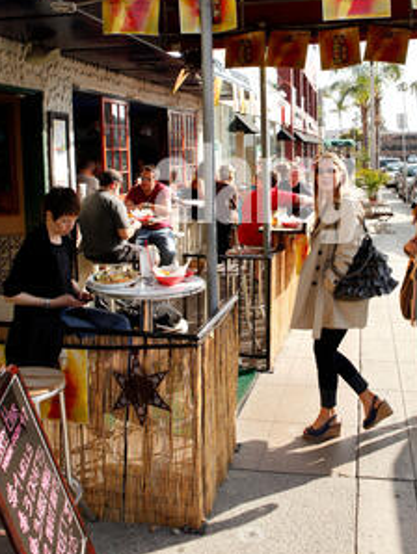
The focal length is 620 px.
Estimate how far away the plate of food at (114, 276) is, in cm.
477.3
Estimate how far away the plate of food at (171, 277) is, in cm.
461.1
